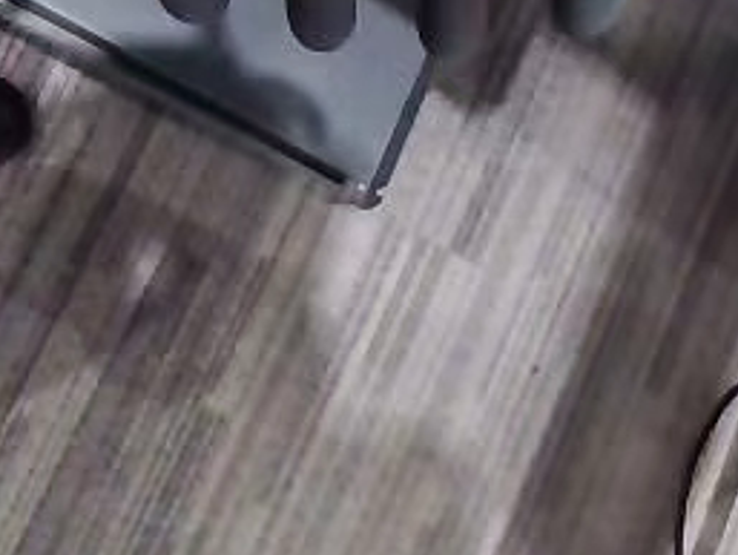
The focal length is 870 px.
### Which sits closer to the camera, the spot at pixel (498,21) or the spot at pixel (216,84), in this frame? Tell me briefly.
Looks like the spot at pixel (216,84).

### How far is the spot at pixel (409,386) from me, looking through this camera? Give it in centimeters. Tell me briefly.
The depth is 71.4 centimeters.

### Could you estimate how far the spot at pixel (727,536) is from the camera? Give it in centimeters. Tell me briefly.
It's roughly 84.4 centimeters from the lens.

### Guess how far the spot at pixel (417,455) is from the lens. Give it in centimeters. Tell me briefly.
Its depth is about 72.2 centimeters.

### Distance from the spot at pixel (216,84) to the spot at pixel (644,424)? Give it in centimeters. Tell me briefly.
Around 51.9 centimeters.

